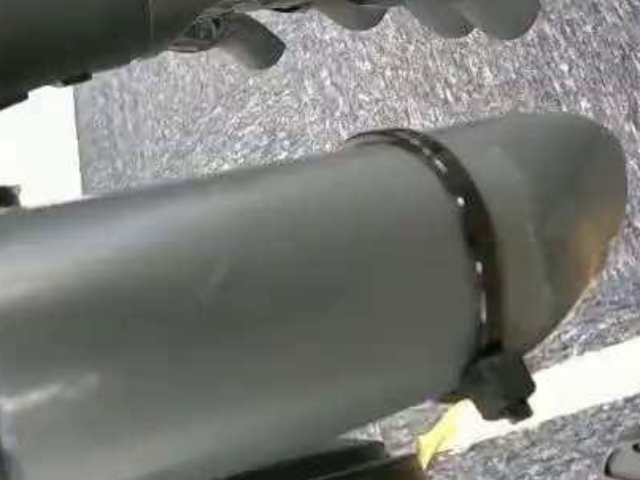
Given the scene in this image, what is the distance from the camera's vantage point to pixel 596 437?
627 millimetres

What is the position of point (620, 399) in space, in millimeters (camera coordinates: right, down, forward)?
(270, 143, 614)

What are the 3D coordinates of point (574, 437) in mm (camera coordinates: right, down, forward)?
(237, 184, 642)

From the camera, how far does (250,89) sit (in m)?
1.035

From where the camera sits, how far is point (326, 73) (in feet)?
3.036

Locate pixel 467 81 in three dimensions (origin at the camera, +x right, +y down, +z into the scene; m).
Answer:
(0.167, -0.179, 0.761)

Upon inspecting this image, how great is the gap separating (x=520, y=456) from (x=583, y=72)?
1.261 ft

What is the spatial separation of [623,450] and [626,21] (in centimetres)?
39.5

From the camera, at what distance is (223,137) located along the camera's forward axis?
106.7 centimetres

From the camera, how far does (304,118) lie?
94.7cm

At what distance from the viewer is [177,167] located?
3.763 ft

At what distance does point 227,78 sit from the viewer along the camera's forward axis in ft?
3.527

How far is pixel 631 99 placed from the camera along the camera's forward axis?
2.053ft

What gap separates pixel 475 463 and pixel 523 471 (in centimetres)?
5.4

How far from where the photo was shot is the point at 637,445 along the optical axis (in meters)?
0.588
